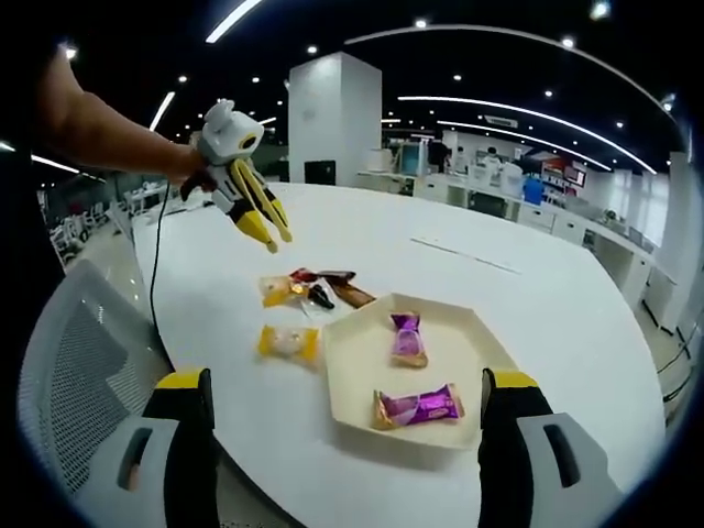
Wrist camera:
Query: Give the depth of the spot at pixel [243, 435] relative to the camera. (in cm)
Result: 15.6 centimeters.
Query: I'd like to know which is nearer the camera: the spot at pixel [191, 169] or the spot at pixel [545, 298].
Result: The spot at pixel [191, 169].
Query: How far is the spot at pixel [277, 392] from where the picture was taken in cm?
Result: 20.6 centimeters.
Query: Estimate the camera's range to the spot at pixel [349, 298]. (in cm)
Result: 34.5 centimeters.
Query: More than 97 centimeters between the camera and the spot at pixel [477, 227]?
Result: Nope.
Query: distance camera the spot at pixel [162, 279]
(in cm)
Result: 38.8 centimeters.
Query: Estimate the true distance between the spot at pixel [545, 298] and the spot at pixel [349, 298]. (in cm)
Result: 39.7 centimeters.
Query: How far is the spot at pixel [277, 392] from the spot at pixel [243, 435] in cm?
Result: 6.1 centimeters.
